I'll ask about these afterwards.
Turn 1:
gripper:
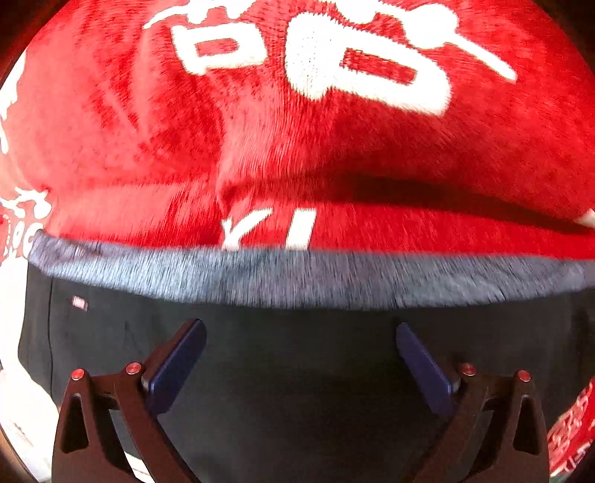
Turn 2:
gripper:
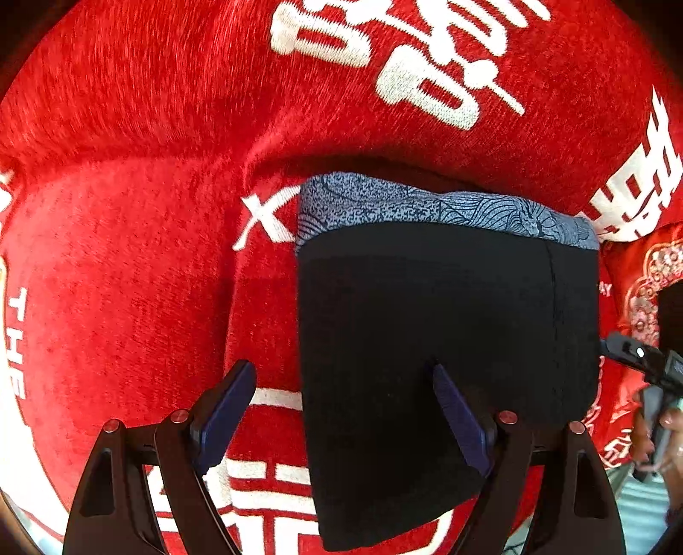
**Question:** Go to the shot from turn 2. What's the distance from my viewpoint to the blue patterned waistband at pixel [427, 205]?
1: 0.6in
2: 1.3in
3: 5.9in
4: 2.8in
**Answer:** 3: 5.9in

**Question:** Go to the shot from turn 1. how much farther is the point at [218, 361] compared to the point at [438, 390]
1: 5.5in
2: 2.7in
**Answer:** 2: 2.7in

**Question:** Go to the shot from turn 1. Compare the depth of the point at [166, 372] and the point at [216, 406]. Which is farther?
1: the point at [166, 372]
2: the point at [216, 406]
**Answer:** 2: the point at [216, 406]

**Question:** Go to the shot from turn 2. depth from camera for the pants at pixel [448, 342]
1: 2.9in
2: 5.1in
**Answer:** 2: 5.1in

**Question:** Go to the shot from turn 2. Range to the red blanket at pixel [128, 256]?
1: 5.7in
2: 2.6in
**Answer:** 1: 5.7in

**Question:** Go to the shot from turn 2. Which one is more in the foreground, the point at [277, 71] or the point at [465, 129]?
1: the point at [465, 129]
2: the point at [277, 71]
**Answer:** 2: the point at [277, 71]

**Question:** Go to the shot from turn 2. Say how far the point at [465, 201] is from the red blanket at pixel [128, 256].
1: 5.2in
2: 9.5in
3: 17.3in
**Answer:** 2: 9.5in

